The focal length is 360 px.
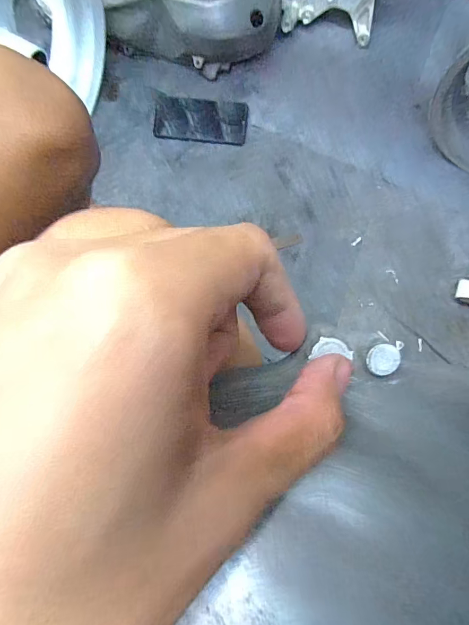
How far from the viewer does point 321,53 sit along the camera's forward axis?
661 mm

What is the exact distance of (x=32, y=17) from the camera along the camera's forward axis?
64.4 cm

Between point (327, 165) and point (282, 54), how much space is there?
0.223m

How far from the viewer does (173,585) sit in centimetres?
6.8

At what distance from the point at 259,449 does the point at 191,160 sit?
2.111 ft

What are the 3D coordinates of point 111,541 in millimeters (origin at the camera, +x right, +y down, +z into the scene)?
(-20, 37, 59)

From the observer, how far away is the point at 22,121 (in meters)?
0.222

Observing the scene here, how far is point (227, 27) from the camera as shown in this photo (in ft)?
1.947

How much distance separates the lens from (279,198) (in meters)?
0.652

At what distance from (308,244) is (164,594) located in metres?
0.618

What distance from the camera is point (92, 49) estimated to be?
1.964 ft

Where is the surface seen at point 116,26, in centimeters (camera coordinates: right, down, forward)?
(-19.4, -47.2, 59.6)

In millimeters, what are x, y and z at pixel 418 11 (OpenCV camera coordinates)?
(345, -566, 678)

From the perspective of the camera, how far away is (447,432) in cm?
12.6

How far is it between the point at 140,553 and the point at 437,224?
719mm

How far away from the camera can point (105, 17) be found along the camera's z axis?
58.2 cm

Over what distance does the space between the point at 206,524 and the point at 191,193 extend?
629mm

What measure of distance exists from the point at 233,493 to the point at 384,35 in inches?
33.59
